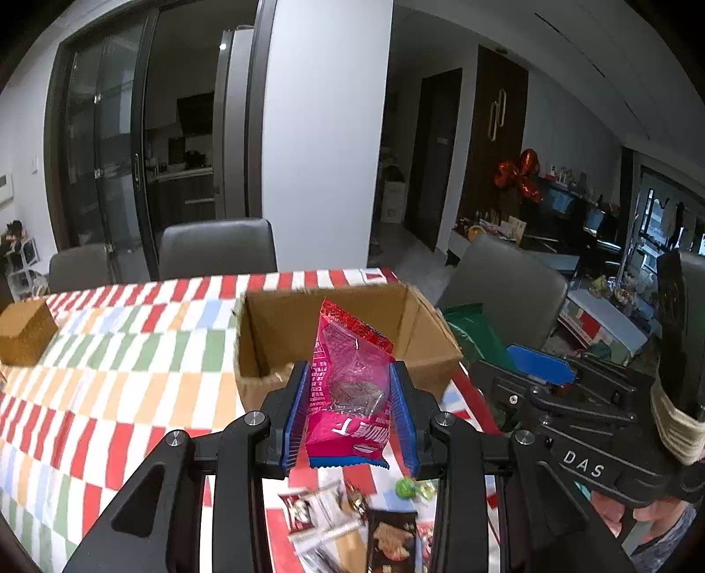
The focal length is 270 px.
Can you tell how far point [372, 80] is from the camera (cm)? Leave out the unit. 100.9
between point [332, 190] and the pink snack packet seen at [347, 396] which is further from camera point [332, 190]
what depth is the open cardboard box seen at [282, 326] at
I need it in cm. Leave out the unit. 36.0
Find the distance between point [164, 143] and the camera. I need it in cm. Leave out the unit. 249.3
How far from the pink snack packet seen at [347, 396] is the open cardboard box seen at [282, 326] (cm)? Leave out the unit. 27.5
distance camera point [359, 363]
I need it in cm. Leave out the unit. 11.0
